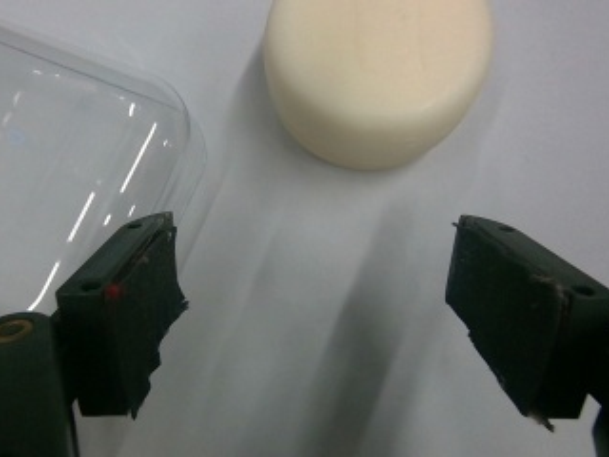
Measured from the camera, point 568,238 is 5.5 in away.
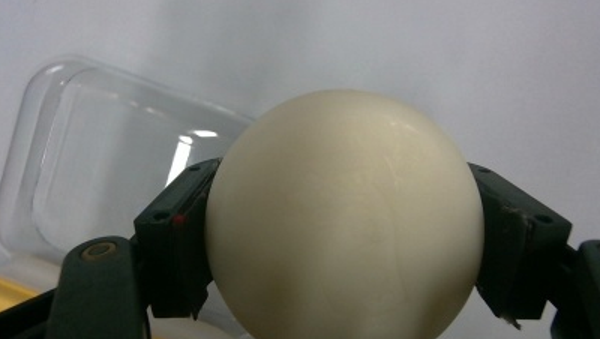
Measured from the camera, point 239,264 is 2.9 in away.
